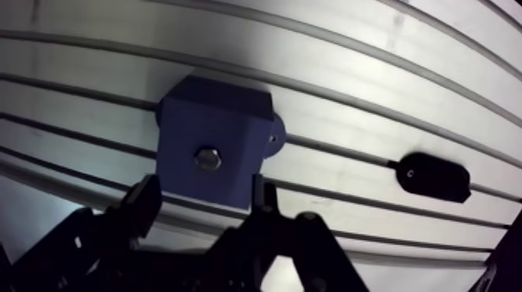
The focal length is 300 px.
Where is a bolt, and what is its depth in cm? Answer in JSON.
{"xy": [207, 158], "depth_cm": 20.2}
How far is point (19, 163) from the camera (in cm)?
29.1
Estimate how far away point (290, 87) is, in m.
0.257
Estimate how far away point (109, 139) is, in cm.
27.6
